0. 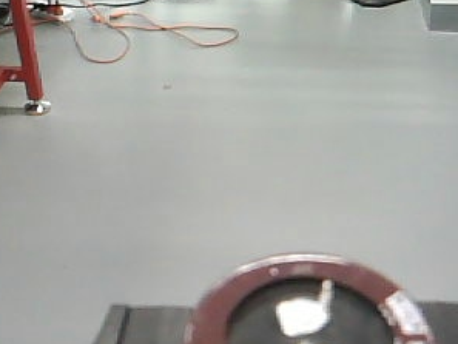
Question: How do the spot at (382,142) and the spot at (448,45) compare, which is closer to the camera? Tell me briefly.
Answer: The closer one is the spot at (382,142).

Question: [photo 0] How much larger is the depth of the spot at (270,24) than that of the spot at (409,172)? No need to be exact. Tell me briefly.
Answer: Roughly 0.9 m farther from the camera.

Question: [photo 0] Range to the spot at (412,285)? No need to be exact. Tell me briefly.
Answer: That's 1.7 m.

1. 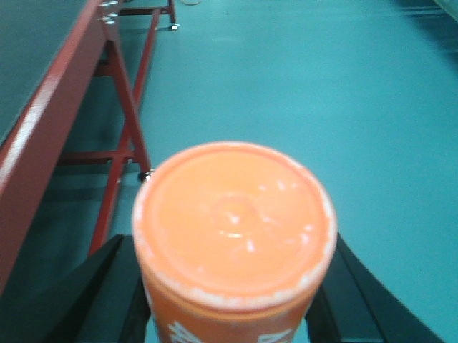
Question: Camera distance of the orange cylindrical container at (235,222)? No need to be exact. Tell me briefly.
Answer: Looks like 0.1 m.

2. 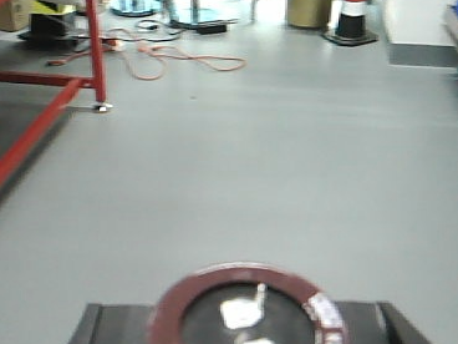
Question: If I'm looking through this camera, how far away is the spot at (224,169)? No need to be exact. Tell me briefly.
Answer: It's about 2.3 m away.

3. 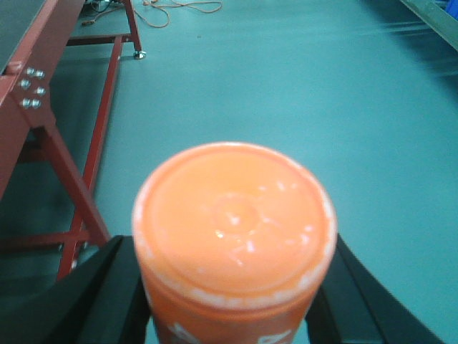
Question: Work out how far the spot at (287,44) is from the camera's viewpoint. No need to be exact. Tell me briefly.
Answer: The depth is 2.3 m.

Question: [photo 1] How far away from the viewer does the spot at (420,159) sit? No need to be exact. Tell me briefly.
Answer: Roughly 1.6 m.

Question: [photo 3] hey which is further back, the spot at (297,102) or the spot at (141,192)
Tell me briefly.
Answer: My answer is the spot at (297,102).

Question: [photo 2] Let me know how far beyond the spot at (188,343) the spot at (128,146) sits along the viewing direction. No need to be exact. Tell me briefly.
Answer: The spot at (128,146) sits 2.3 m further back.

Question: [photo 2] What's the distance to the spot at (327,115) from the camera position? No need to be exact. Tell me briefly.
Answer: About 2.6 m from the camera.

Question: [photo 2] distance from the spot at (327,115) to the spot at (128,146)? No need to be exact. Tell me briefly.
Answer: About 0.8 m apart.

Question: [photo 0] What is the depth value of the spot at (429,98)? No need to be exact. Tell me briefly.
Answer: That's 2.4 m.

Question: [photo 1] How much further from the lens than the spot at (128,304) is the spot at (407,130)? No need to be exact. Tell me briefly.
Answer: Around 1.6 m, I think.

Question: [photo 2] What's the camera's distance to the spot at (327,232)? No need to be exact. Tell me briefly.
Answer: Roughly 1.9 m.

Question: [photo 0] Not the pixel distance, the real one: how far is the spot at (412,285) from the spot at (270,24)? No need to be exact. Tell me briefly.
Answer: ~1.6 m

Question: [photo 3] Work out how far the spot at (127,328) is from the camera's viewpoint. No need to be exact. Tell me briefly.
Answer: Roughly 0.1 m.

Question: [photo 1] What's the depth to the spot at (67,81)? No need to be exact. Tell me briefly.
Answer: Estimated at 0.8 m.

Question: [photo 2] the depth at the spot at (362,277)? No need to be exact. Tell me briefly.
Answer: About 1.8 m from the camera.

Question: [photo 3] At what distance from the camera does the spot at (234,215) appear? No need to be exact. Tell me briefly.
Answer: 0.1 m, roughly.

